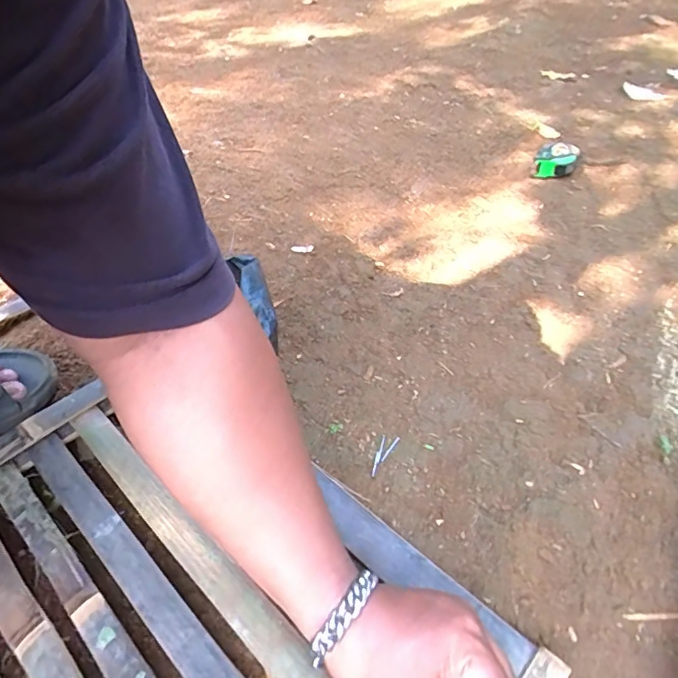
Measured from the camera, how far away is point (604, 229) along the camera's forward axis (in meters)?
0.708

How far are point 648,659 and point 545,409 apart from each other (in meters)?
0.215

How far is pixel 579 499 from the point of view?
42.5 cm

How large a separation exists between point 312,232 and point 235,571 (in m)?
0.505

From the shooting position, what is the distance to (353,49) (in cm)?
137.2

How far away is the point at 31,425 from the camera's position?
45.0 cm

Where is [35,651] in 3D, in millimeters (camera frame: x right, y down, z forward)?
(-210, 216, 333)

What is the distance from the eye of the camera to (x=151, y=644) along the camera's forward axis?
0.348 m

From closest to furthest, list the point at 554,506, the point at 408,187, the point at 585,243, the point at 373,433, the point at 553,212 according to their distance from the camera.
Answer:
the point at 554,506, the point at 373,433, the point at 585,243, the point at 553,212, the point at 408,187

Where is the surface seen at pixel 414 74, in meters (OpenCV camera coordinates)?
(0.184, -0.648, 1.182)

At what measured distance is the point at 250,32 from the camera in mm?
1581

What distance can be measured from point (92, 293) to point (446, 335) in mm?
426

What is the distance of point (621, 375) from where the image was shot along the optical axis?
1.703ft

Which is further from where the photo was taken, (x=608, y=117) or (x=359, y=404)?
(x=608, y=117)

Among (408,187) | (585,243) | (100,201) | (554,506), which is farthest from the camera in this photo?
(408,187)

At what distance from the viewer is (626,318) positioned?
58.2 centimetres

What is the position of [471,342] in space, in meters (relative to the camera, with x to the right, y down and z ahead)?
(0.154, 0.004, 0.563)

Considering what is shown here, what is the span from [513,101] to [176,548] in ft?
3.598

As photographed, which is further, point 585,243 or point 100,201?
point 585,243

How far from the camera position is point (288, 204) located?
81.7 centimetres

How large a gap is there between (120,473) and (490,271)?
1.636 ft

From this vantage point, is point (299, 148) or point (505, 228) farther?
point (299, 148)

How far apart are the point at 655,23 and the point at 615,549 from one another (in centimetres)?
148.4
